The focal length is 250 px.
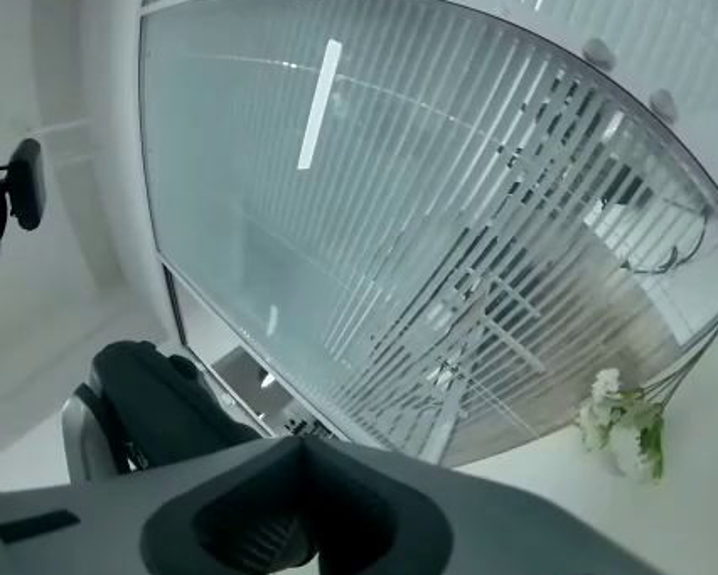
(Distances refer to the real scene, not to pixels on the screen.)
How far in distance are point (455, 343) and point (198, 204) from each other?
0.831m

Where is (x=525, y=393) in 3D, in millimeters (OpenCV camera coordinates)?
(336, 197, 456)

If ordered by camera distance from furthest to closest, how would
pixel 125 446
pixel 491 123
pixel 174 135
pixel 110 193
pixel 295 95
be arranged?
1. pixel 110 193
2. pixel 174 135
3. pixel 295 95
4. pixel 491 123
5. pixel 125 446

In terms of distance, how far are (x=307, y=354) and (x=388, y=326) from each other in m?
0.327

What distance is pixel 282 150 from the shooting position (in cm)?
49.3

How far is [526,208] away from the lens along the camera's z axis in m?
0.347

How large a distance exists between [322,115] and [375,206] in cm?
19.4

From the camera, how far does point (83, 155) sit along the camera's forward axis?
91.1cm

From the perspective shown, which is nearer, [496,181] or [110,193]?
[496,181]

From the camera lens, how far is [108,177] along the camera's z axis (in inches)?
39.35

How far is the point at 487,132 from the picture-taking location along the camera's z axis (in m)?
0.330

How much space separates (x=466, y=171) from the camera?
36.8 cm

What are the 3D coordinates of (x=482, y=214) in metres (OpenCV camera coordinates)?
(0.190, -0.110, 0.382)

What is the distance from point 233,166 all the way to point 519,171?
0.605 m

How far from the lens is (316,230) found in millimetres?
544

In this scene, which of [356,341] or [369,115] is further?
[356,341]

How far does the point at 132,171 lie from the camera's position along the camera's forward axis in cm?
80.6

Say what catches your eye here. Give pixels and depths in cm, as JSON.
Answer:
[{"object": "case", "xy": [154, 393], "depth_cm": 8.1}]
